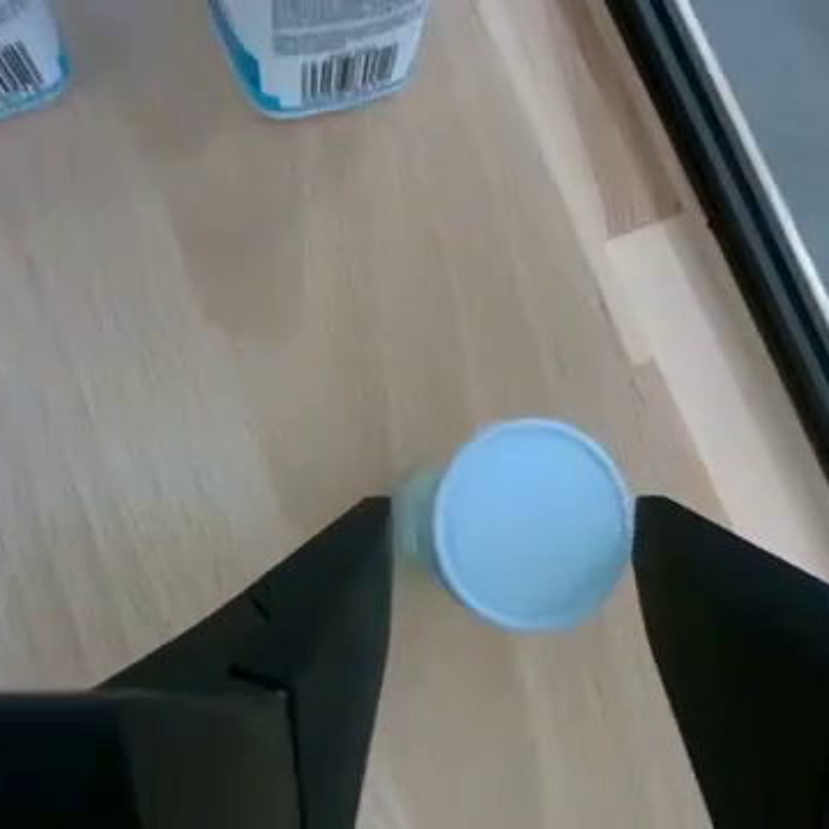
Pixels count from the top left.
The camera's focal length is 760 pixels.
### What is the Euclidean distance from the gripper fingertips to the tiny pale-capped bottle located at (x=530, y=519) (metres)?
about 0.012 metres

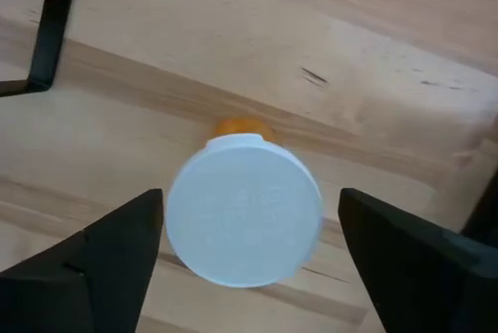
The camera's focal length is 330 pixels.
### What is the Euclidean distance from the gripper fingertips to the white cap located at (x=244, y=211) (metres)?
about 0.021 metres

